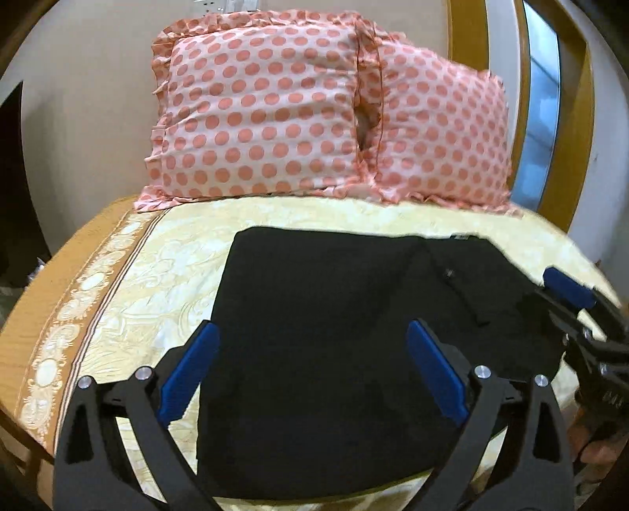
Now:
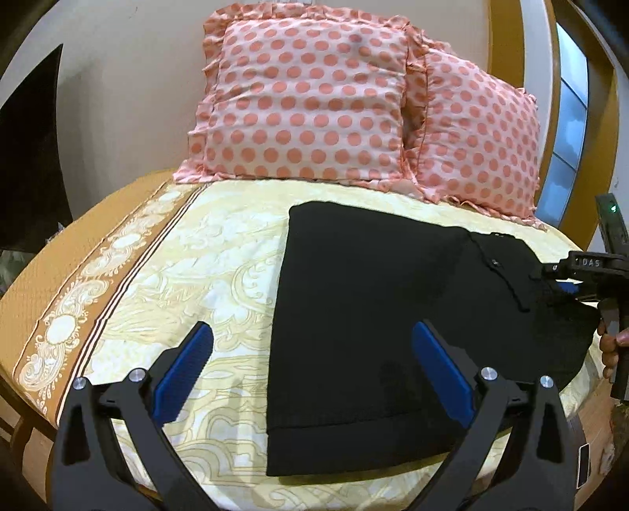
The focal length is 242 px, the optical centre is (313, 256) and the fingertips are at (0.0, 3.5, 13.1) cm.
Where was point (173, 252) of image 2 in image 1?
[131, 292]
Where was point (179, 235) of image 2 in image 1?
[136, 273]
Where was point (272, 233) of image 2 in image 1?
[218, 263]
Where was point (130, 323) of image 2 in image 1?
[99, 365]
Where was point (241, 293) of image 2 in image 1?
[186, 331]
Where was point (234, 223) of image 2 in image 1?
[185, 255]
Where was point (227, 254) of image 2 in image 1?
[177, 290]
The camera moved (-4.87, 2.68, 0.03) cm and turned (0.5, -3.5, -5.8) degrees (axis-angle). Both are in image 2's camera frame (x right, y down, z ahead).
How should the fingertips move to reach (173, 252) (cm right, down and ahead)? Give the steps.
In image 1: (131, 292)
Lens distortion: too large to triangulate
Depth ≈ 23.3 cm
Right of the camera ≈ -15.3 cm
Down from the camera ≈ -0.5 cm
From the fingertips = (right, down, depth) - fingertips = (-15.3, -0.5, 23.3) - (0.0, 3.5, 13.1) = (-15.3, -4.0, 10.2) cm
Between the fingers? no
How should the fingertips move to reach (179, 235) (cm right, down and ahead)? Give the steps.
In image 1: (136, 273)
Lens distortion: too large to triangulate
Depth ≈ 26.4 cm
Right of the camera ≈ -16.5 cm
Down from the camera ≈ -2.6 cm
From the fingertips = (right, down, depth) - fingertips = (-16.5, -2.6, 26.4) - (0.0, 3.5, 13.1) = (-16.5, -6.1, 13.3) cm
Between the fingers? no
